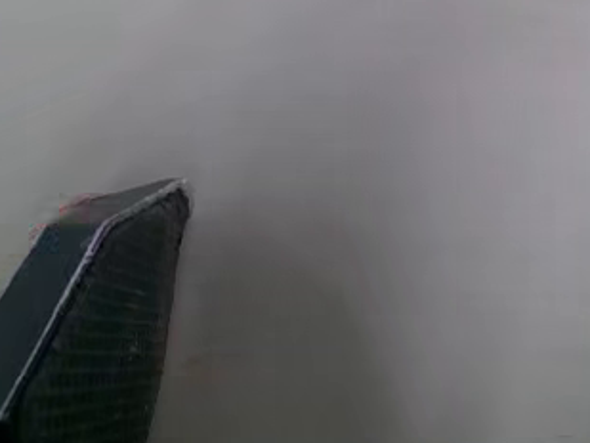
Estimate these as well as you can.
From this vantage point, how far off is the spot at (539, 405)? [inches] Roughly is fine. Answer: 4 inches
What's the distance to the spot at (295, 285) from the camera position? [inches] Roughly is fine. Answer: 4 inches
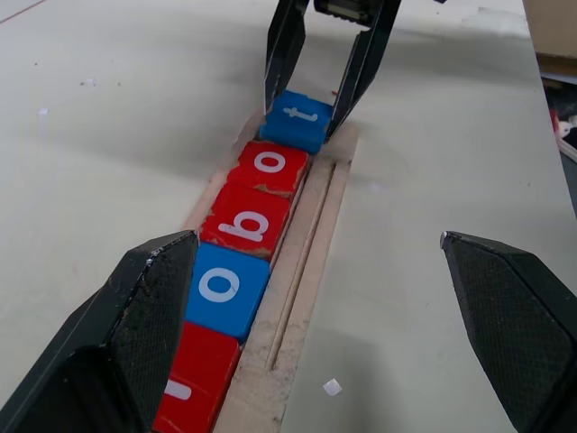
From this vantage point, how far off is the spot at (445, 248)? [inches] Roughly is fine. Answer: 4 inches
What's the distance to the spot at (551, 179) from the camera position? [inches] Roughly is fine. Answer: 7 inches
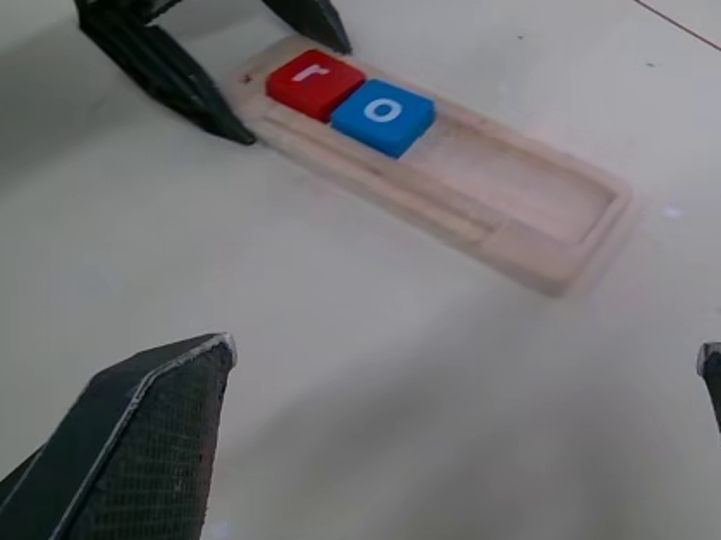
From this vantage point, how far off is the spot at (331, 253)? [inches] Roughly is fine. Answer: 9 inches
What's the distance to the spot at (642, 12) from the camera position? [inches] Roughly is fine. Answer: 13 inches
